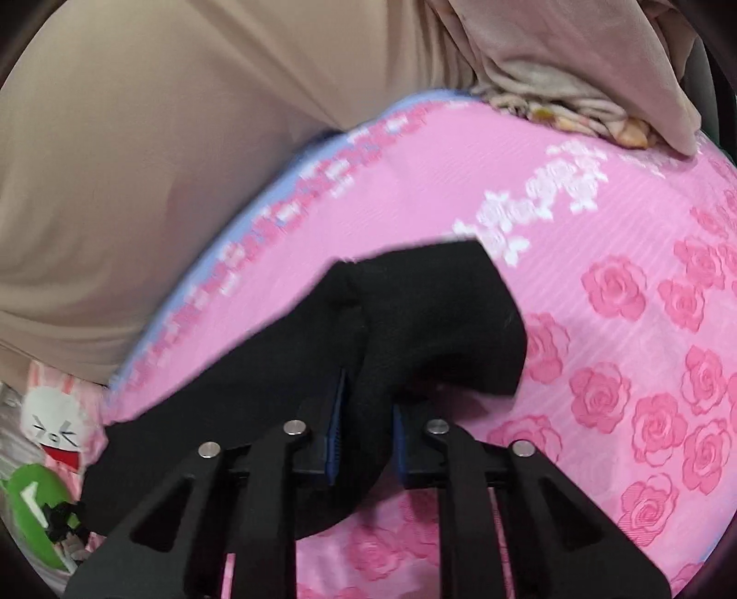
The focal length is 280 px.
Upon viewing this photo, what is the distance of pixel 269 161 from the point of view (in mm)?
440

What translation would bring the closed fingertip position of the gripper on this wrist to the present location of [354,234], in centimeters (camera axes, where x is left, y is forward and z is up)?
(1.2, 12.2, 9.4)

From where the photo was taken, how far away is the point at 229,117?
12.91 inches

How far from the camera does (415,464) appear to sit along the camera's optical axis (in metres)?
0.063

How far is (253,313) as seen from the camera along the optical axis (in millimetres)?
270

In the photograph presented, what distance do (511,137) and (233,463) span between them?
0.296 meters

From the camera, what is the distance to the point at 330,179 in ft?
1.165

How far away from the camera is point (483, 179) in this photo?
19.8 centimetres

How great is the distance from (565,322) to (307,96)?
43.1cm

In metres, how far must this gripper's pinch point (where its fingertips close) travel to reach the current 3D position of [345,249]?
0.141

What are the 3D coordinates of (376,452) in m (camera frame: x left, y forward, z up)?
(-0.004, 0.099, -0.060)

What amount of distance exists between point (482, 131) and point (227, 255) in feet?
1.320

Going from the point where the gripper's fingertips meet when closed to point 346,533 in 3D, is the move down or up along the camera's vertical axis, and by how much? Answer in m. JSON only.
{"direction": "down", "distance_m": 0.083}

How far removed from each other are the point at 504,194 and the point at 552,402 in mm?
146

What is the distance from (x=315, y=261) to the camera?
0.260 meters

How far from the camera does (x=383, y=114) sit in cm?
38.6

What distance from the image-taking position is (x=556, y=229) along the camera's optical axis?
14.0 cm

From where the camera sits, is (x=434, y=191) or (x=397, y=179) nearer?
(x=434, y=191)

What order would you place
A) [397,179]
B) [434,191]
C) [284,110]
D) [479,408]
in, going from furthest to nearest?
[284,110] > [397,179] > [434,191] > [479,408]

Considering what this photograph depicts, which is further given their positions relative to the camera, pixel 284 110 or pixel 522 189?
pixel 284 110

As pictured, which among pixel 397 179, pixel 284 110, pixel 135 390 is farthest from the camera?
pixel 135 390

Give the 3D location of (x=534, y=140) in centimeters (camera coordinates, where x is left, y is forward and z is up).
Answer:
(-14.7, 18.8, 13.9)

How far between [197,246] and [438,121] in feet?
1.528

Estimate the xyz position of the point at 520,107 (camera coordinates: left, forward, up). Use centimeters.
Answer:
(-18.8, 24.8, 23.4)

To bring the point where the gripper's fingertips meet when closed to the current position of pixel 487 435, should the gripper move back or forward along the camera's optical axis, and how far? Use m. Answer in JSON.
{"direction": "back", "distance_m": 0.022}

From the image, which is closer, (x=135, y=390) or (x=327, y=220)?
(x=327, y=220)

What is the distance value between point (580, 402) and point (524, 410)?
2.7cm
